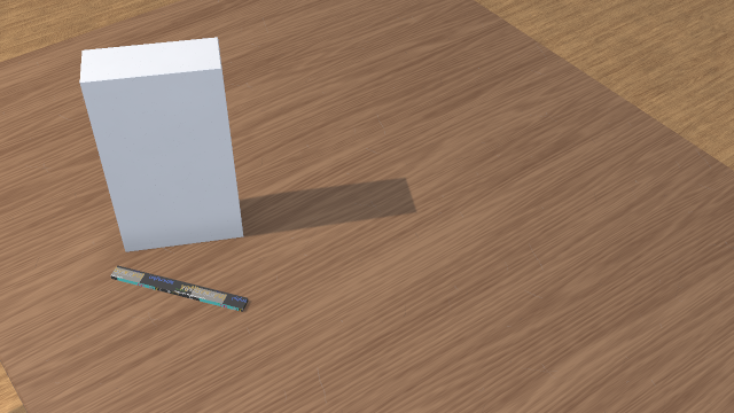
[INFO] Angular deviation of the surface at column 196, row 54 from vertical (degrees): 90
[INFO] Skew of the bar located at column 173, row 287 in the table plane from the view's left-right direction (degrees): 17
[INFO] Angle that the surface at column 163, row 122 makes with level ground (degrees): 90
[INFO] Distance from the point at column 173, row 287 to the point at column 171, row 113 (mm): 205
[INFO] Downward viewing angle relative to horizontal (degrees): 44
